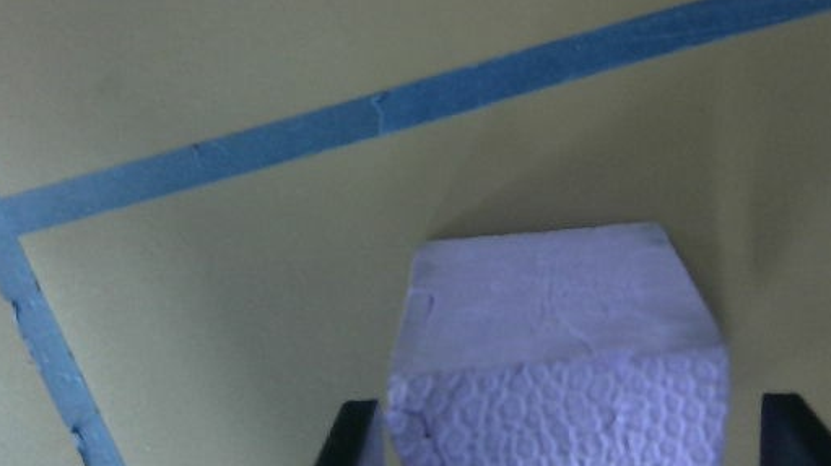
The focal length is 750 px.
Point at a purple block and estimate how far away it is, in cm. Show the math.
Position in the image: (561, 448)
Edges: (389, 384), (727, 384)
Apparent size = 727 − 389 = 338 px
Actual size ≈ 5.5 cm
Distance = focal length × actual size ÷ apparent size = 750 × 5.5 ÷ 338 = 12.2 cm
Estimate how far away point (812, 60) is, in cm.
17.3
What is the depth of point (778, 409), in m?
0.140
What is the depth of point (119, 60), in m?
0.171
